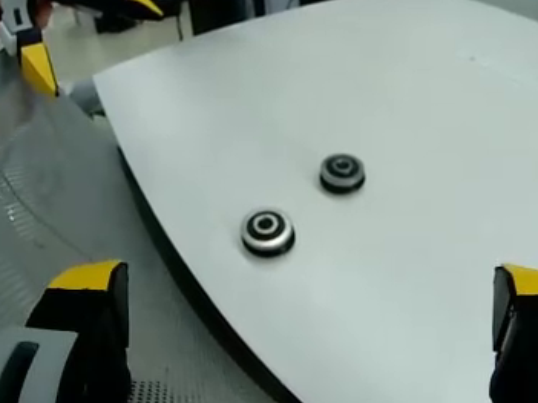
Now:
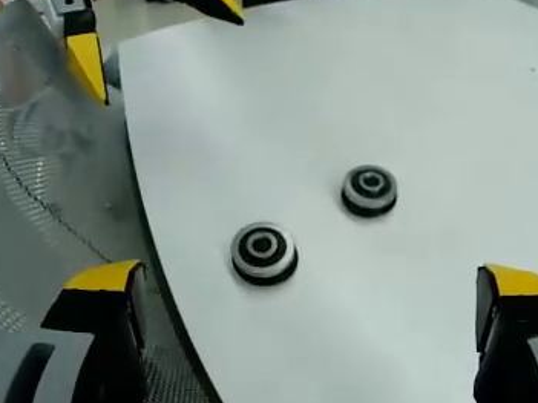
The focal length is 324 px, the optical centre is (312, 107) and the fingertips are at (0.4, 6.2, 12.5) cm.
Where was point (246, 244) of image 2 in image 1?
[252, 225]
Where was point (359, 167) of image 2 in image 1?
[331, 156]
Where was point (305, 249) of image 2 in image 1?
[299, 224]
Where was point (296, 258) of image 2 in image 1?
[293, 232]
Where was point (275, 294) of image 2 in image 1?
[281, 264]
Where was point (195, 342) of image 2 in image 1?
[223, 311]
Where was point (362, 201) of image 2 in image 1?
[337, 181]
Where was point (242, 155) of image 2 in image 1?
[230, 157]
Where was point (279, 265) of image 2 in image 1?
[281, 238]
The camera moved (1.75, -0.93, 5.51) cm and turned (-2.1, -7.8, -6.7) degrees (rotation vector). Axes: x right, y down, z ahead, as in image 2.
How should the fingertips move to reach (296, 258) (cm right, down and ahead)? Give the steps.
Same point in image 1: (293, 232)
Lens distortion: too large to triangulate
Depth ~ 20.1 cm
Right of the camera ~ -1.1 cm
Down from the camera ~ 10.1 cm
From the fingertips = (right, down, depth) - fingertips = (-1.1, 10.1, 20.1) - (0.4, 6.2, 12.5) = (-1.5, 3.9, 7.6) cm
Would the fingertips close on that exact spot? no
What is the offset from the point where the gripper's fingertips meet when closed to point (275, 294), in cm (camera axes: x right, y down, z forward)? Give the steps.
Same point in image 1: (281, 264)
Lens distortion: too large to triangulate
Depth ~ 18.3 cm
Right of the camera ~ -2.4 cm
Down from the camera ~ 12.1 cm
From the fingertips = (right, down, depth) - fingertips = (-2.4, 12.1, 18.3) - (0.4, 6.2, 12.5) = (-2.8, 5.9, 5.8) cm
Would the fingertips close on that exact spot? no
